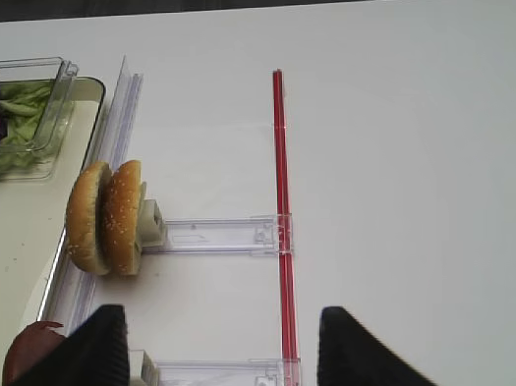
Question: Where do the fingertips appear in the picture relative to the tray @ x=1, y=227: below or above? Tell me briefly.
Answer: In the picture, the fingertips are below the tray @ x=1, y=227.

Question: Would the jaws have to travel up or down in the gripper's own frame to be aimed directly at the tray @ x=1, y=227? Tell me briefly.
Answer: It's down in the gripper's frame.

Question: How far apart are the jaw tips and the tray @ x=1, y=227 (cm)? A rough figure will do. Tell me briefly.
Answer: The tray @ x=1, y=227 sits 38 centimetres from the gripper's fingertips.

